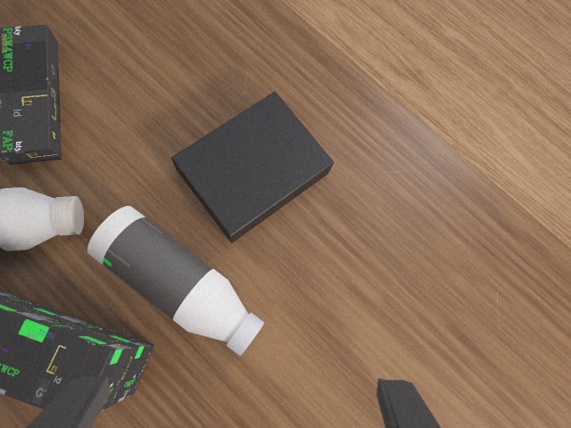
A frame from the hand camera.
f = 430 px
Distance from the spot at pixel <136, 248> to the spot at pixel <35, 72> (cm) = 18.6 cm
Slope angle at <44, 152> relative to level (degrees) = 88 deg
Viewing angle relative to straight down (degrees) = 16 deg
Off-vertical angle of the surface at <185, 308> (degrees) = 61 deg
